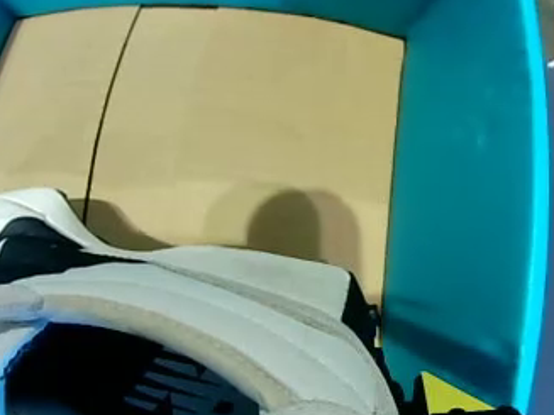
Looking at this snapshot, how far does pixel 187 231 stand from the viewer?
0.224 metres

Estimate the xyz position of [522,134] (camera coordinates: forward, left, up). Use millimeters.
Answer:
(107, -88, 30)

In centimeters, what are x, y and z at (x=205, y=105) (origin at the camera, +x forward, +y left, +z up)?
(23.3, 5.1, 6.7)

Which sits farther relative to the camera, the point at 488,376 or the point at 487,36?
the point at 487,36

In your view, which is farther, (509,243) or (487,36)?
(487,36)

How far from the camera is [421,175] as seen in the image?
191 mm

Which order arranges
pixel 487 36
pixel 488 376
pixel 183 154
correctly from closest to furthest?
pixel 488 376 < pixel 487 36 < pixel 183 154

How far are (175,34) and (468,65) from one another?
200 mm

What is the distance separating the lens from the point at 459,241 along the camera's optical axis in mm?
144

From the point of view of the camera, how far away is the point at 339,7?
0.741 feet

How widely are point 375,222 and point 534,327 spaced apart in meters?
0.142

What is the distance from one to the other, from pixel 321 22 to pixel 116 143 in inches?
6.58

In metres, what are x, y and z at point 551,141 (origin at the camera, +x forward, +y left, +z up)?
(0.257, -0.249, 0.071)

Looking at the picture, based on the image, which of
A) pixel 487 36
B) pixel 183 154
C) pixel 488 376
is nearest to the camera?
pixel 488 376

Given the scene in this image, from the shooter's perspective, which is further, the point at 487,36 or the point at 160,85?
the point at 160,85

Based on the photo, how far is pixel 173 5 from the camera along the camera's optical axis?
0.785ft

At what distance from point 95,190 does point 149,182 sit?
0.137ft

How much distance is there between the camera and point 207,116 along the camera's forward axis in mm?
232

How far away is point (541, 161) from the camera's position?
0.328ft

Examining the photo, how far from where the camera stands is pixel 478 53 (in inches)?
5.58

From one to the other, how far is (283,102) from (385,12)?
0.318 ft

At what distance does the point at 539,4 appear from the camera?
1.221 meters

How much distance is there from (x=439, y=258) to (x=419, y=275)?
24 mm
